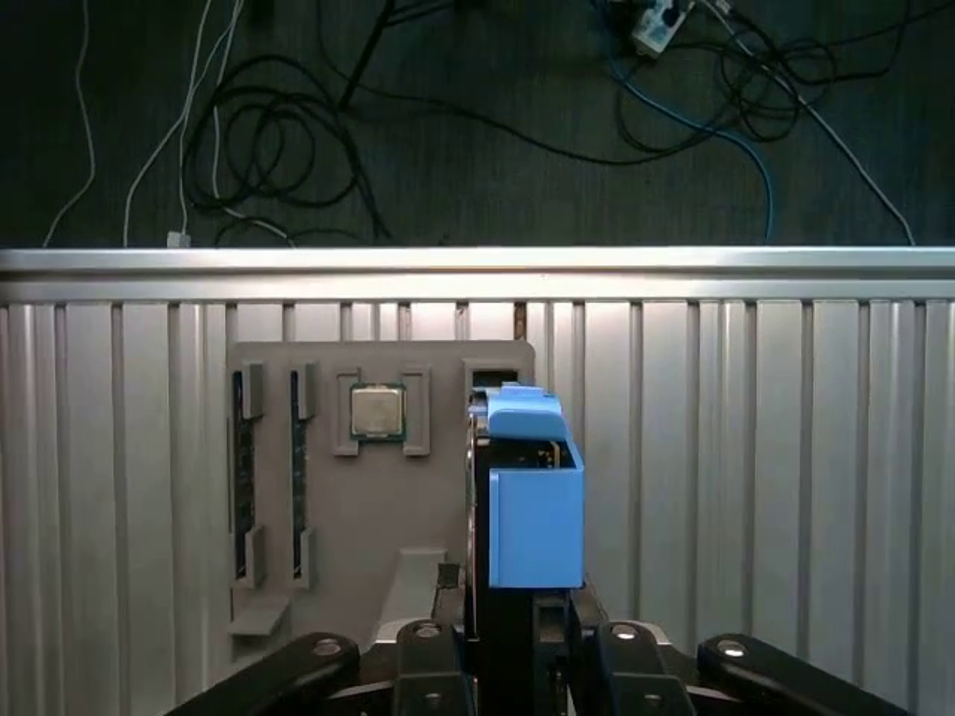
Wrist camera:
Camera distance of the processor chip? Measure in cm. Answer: Measured from the camera, the processor chip is 39 cm away.
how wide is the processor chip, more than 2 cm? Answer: Yes
